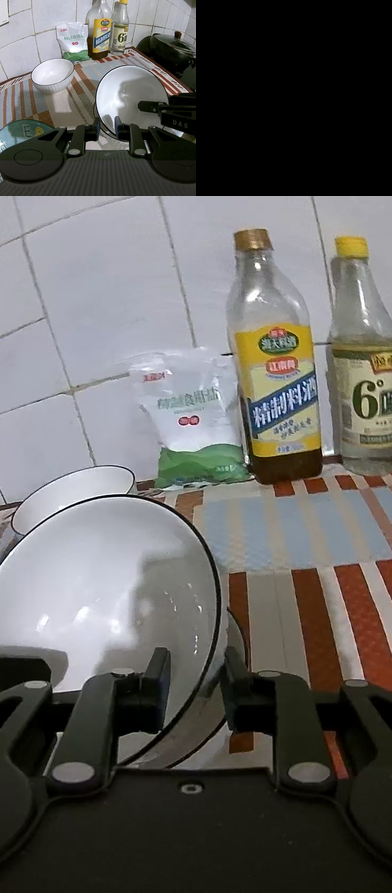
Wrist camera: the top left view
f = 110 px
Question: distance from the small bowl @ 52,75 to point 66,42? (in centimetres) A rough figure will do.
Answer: 13 cm

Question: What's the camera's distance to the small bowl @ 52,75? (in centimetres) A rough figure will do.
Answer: 31 cm

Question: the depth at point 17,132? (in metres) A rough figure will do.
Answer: 0.17 m

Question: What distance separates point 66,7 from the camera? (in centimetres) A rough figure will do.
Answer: 27 cm

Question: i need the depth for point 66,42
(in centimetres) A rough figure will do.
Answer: 34 cm

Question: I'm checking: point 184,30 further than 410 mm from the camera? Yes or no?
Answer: yes

